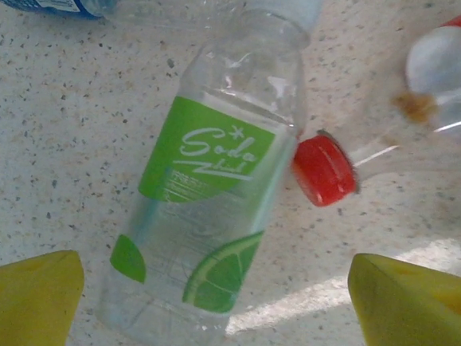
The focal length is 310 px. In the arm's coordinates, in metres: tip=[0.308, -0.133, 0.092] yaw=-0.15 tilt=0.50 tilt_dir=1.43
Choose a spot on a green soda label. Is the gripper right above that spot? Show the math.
Green soda label: pixel (211, 202)
Where the gripper would land: (215, 249)
Offset right in the image ≈ -0.002 m
Offset up in the image ≈ 0.017 m
Image right, in the arm's axes = (cos(yaw), sin(yaw)) = (cos(-0.15), sin(-0.15)) = (0.989, -0.149)
Image up, in the arm's axes = (-sin(yaw), cos(yaw)) = (0.149, 0.989)
Move = offset right * image right + offset up * image up = -0.002 * (0.989, -0.149) + 0.017 * (0.149, 0.989) = (0.001, 0.017) m
Goal = tip + move = (0.308, -0.133) + (0.001, 0.017) = (0.309, -0.116) m
Distance to move = sqrt(0.001^2 + 0.017^2) = 0.017 m
Lined up (within 0.02 m)? 0.017 < 0.02, so yes
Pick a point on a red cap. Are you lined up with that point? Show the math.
Red cap: pixel (322, 171)
Where the gripper would land: (215, 249)
Offset right in the image ≈ 0.043 m
Offset up in the image ≈ 0.028 m
Image right, in the arm's axes = (cos(yaw), sin(yaw)) = (cos(-0.15), sin(-0.15)) = (0.989, -0.149)
Image up, in the arm's axes = (-sin(yaw), cos(yaw)) = (0.149, 0.989)
Move = offset right * image right + offset up * image up = 0.043 * (0.989, -0.149) + 0.028 * (0.149, 0.989) = (0.047, 0.021) m
Goal = tip + move = (0.308, -0.133) + (0.047, 0.021) = (0.355, -0.112) m
Distance to move = sqrt(0.047^2 + 0.021^2) = 0.051 m
Lined up (within 0.02 m)? 0.051 >= 0.02, so no
